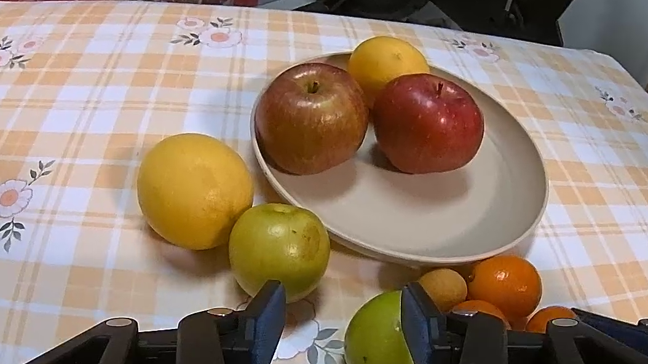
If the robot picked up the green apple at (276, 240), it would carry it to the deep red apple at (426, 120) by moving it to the right in the frame.
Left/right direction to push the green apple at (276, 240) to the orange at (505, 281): right.
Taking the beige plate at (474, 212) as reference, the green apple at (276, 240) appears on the left side in the photo.
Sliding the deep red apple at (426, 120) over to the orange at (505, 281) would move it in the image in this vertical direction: down.
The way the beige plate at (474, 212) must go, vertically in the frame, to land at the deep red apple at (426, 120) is up.
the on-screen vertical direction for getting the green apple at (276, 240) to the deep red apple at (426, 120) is up
